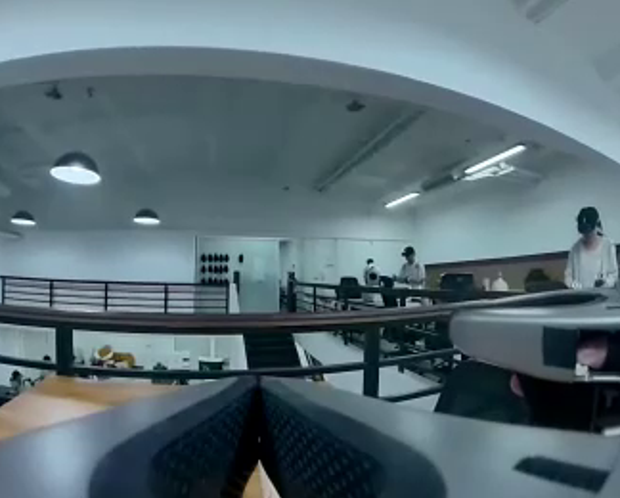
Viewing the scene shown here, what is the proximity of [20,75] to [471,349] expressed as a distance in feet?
5.97

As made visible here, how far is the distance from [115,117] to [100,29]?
250.4 centimetres

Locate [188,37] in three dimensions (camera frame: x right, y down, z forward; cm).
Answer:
(-48.5, -90.8, 98.5)

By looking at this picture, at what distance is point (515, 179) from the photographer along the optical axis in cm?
378.9

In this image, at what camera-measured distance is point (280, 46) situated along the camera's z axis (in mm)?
1106

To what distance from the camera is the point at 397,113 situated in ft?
11.17

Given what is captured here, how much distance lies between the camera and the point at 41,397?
555mm

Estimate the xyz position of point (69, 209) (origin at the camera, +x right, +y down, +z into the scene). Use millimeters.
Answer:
(-4221, -679, 4040)

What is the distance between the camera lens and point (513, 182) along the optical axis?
12.493 feet

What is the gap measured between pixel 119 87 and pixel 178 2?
6.740 feet

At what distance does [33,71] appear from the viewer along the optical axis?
2.739ft

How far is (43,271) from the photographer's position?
154.17 inches

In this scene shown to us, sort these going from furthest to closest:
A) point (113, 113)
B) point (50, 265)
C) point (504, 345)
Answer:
point (50, 265) > point (113, 113) > point (504, 345)

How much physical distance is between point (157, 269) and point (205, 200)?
60.06 inches

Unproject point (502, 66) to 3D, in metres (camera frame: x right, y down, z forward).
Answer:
(1.293, -1.147, 1.572)

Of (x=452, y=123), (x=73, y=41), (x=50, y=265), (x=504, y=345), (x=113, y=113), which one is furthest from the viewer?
(x=50, y=265)

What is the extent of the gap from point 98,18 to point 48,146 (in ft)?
11.15

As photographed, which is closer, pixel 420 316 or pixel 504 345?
pixel 504 345

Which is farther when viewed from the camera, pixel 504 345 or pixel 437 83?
pixel 437 83

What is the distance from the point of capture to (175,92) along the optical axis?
2685 mm

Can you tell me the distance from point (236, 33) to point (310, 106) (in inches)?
92.25

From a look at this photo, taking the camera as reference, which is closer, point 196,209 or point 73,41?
point 73,41

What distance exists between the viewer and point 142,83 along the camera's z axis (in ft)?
7.92
